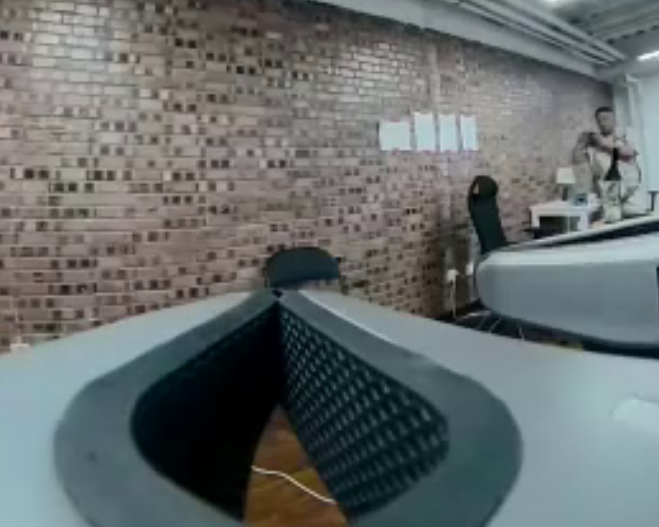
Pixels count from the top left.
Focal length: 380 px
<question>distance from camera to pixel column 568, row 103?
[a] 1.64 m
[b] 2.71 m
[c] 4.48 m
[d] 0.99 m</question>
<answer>[c] 4.48 m</answer>
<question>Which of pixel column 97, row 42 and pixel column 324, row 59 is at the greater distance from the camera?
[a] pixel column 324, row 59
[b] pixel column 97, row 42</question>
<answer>[a] pixel column 324, row 59</answer>
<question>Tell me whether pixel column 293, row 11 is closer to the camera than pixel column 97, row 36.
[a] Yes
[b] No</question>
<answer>[b] No</answer>
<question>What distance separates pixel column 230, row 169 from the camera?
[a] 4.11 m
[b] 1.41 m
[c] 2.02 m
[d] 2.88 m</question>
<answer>[c] 2.02 m</answer>
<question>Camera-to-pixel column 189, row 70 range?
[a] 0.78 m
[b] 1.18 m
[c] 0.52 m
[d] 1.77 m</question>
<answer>[d] 1.77 m</answer>
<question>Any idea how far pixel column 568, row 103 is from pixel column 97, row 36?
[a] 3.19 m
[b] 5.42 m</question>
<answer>[b] 5.42 m</answer>
